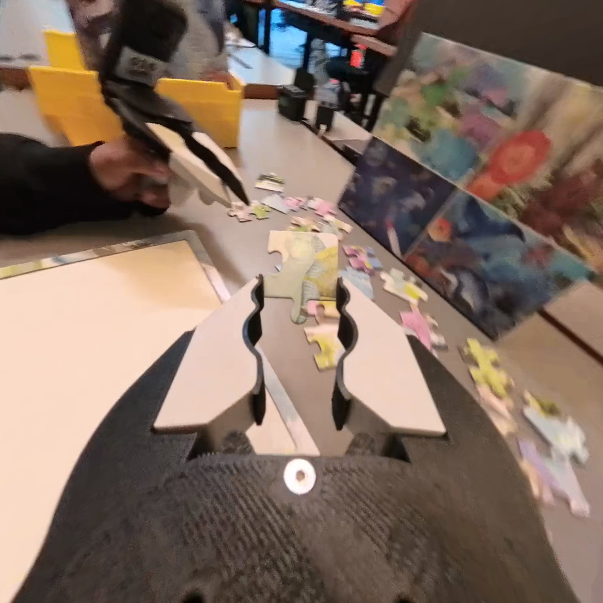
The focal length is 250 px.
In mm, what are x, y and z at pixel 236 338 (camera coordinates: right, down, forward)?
(-23, 13, 89)

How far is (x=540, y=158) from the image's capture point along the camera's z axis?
250 mm

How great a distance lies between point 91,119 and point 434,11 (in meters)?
0.495

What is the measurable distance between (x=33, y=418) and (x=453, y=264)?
43.0 cm

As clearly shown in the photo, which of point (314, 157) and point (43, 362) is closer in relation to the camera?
point (43, 362)

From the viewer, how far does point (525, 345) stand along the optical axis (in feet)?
1.015

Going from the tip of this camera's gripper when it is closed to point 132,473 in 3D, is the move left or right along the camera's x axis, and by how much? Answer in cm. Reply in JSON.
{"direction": "left", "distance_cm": 3.6}

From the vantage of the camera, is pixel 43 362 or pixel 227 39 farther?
pixel 227 39

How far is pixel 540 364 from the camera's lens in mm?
296

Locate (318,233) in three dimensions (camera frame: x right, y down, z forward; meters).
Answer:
(0.011, -0.044, 0.164)

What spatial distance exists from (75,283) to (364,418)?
31.2cm

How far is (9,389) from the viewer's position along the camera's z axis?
19.1cm

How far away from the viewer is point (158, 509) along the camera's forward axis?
1.79 inches

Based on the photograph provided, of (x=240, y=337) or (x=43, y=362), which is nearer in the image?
(x=240, y=337)

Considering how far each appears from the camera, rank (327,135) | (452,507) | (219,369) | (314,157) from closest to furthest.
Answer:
(452,507)
(219,369)
(314,157)
(327,135)

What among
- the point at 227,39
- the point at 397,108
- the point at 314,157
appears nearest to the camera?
the point at 397,108

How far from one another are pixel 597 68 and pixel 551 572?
0.405 metres

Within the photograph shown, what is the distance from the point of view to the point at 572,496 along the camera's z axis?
21.4cm

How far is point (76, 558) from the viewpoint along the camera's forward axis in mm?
43

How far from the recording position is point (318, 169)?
1.662ft

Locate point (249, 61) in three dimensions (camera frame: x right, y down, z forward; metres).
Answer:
(-0.174, -0.808, 0.851)

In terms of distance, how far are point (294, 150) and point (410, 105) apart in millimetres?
279

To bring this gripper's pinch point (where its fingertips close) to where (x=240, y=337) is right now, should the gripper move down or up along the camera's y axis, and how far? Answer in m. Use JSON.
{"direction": "down", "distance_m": 0.027}

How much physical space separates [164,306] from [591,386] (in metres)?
0.481

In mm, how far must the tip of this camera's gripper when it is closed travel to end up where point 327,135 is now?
624

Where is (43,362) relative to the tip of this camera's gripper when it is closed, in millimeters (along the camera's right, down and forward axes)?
(-210, 64, 53)

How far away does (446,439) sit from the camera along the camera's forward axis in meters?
0.060
